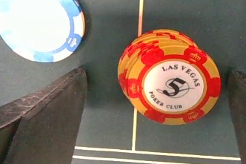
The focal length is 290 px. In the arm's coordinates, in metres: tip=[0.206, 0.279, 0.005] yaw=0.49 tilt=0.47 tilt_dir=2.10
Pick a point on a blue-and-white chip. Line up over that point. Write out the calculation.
Blue-and-white chip: pixel (39, 18)
Going straight down, the gripper lands at: (157, 75)
Error right in the image ≈ -0.052 m
Error up in the image ≈ 0.034 m
Image right, in the arm's axes = (cos(yaw), sin(yaw)) = (cos(0.49), sin(0.49)) = (0.882, 0.471)
Image up, in the arm's axes = (-sin(yaw), cos(yaw)) = (-0.471, 0.882)
Move = error right × image right + error up × image up = -0.052 × (0.882, 0.471) + 0.034 × (-0.471, 0.882) = (-0.062, 0.005) m
Target = tip + move = (0.206, 0.279) + (-0.062, 0.005) = (0.144, 0.284) m
Distance to move = √((-0.062)² + 0.005²) = 0.062 m
Already lined up (within 0.02 m)? 0.062 ≥ 0.02, so no
